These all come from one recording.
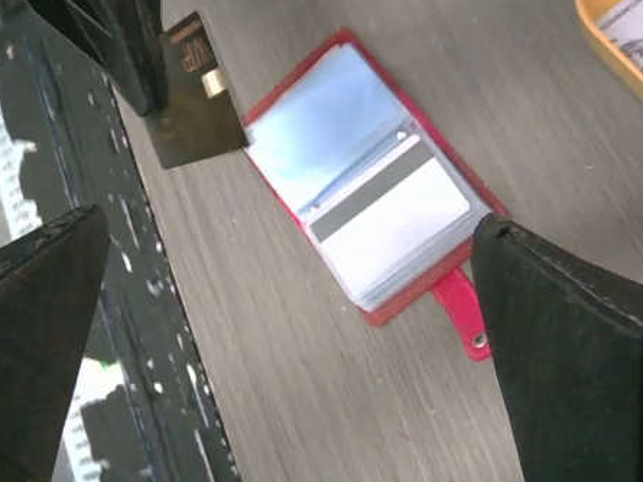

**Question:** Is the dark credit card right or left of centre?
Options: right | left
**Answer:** left

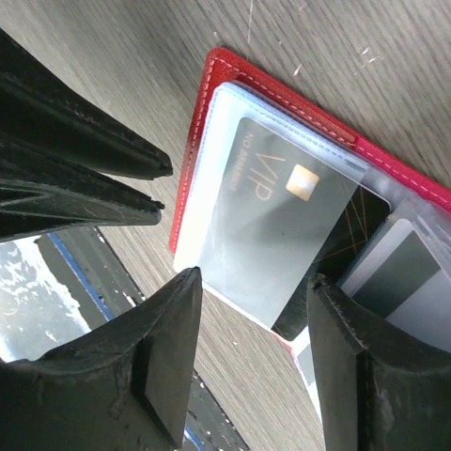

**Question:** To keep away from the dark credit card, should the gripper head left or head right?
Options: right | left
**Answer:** left

